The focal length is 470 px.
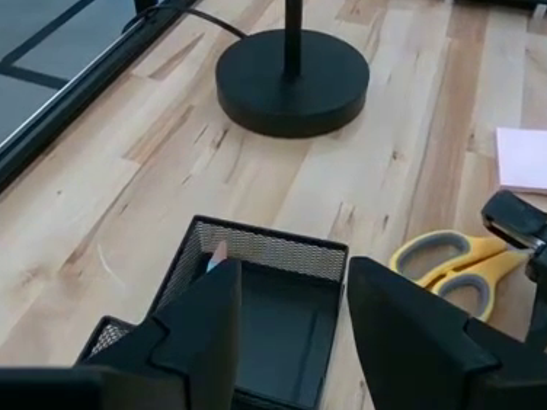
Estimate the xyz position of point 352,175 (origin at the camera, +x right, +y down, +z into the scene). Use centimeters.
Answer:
(6.7, -2.6, 40.7)

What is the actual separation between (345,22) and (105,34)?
1838 millimetres

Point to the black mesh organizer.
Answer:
[255, 291]

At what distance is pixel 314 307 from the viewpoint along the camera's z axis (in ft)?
1.053

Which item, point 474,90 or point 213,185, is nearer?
point 213,185

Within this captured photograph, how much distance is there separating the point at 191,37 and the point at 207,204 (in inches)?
10.33

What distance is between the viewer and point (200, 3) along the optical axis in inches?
23.76

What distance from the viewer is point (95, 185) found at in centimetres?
39.5

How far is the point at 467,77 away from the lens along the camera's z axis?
502 millimetres

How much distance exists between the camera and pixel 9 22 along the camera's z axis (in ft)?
7.073

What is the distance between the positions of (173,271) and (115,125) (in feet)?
0.712

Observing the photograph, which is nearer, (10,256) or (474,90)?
(10,256)

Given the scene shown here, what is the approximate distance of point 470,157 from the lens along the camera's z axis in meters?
0.422

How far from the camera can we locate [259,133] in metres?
0.439

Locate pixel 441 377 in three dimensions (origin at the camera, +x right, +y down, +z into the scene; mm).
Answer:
(23, 24, 66)

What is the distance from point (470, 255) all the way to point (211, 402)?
0.313m

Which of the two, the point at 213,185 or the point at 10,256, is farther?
the point at 213,185

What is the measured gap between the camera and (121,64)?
0.501 m
